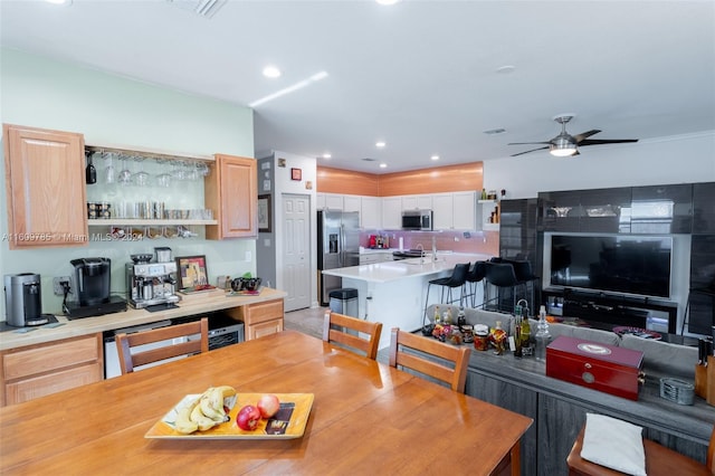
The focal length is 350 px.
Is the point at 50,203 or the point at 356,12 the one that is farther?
the point at 50,203

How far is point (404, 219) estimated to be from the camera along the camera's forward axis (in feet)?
24.2

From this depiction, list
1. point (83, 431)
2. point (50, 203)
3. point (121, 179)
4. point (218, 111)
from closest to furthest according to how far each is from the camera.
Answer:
point (83, 431) < point (50, 203) < point (121, 179) < point (218, 111)

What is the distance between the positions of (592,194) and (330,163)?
438 centimetres

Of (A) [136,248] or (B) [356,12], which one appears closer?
(B) [356,12]

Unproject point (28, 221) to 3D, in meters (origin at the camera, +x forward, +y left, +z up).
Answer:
(2.29, 2.16, 0.11)

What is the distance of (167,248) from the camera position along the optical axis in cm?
305

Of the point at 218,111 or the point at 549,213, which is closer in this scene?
the point at 218,111

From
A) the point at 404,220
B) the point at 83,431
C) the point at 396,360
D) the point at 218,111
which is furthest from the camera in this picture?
the point at 404,220

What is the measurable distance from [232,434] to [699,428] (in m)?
1.90

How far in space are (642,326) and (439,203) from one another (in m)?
3.69

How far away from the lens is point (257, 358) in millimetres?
1716

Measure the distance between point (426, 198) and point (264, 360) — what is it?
597 cm

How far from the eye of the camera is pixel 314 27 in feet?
6.88

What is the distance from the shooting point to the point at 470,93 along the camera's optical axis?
3.18 metres

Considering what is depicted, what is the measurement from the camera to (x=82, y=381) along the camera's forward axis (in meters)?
2.25

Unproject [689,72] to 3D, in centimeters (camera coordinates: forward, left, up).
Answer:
(273, -259, 130)

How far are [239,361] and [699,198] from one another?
5.55 meters

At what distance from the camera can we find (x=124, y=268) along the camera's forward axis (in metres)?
2.88

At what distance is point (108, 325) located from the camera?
2.31 meters

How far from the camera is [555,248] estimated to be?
223 inches

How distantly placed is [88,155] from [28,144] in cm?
43

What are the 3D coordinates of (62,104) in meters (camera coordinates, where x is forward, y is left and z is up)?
(2.57, 2.17, 0.98)
